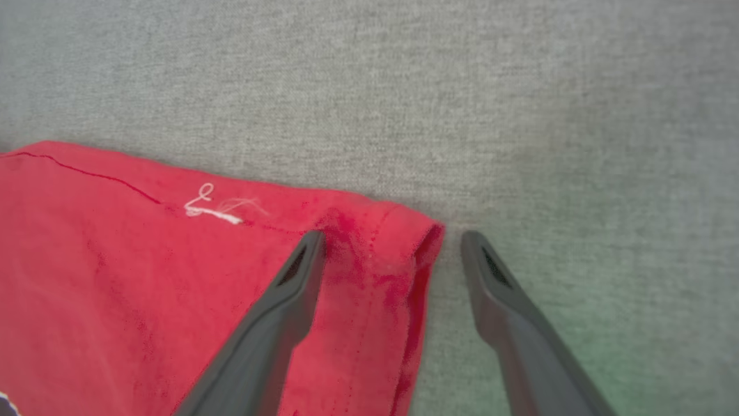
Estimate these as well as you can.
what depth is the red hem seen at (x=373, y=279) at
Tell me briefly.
Close to 10.8 cm.

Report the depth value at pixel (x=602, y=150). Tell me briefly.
It's 9.6 cm away.

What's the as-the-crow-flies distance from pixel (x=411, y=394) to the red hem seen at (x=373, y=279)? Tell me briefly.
That's roughly 3.8 cm.

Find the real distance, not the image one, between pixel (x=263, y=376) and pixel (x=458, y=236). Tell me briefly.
About 6.7 cm, straight-line.

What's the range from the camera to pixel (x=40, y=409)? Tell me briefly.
It's about 15.6 cm away.

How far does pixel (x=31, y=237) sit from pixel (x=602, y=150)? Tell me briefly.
I get 24.7 cm.

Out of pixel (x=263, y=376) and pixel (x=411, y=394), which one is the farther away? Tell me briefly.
pixel (x=411, y=394)

